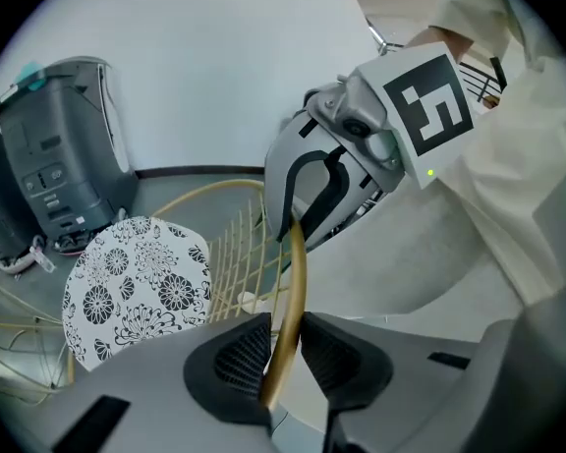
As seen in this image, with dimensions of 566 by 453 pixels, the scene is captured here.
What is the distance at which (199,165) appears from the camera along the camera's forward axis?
129.9 cm

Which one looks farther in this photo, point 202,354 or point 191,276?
point 191,276

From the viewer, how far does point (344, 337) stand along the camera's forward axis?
0.195 feet

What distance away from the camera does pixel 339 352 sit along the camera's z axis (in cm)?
5.5

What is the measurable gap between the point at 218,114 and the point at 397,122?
140.3cm

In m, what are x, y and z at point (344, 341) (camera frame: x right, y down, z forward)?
(0.029, 0.054, 0.055)

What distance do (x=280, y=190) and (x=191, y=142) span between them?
1453mm

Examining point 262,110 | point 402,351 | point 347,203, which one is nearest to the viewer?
point 402,351

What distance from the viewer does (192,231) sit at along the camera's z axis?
1.199ft

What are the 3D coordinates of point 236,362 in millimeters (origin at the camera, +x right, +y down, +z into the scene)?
(-25, 69, 57)

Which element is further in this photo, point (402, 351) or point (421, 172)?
point (421, 172)

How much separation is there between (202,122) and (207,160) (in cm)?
36.4

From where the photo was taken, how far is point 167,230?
0.346 metres

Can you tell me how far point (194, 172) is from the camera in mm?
1326

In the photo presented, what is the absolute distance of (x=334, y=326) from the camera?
2.98 inches

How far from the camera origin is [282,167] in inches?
4.40

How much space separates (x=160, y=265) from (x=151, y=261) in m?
0.030

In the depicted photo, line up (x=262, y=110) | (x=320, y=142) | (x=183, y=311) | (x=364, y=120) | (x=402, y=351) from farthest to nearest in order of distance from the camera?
(x=262, y=110)
(x=183, y=311)
(x=320, y=142)
(x=364, y=120)
(x=402, y=351)

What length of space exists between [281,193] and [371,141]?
0.259 feet

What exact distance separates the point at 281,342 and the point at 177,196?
4.538 ft

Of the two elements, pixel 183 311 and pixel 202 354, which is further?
pixel 183 311

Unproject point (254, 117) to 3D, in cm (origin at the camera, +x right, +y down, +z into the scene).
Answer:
(-24.9, -92.8, 110.9)

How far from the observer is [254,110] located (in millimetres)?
1063
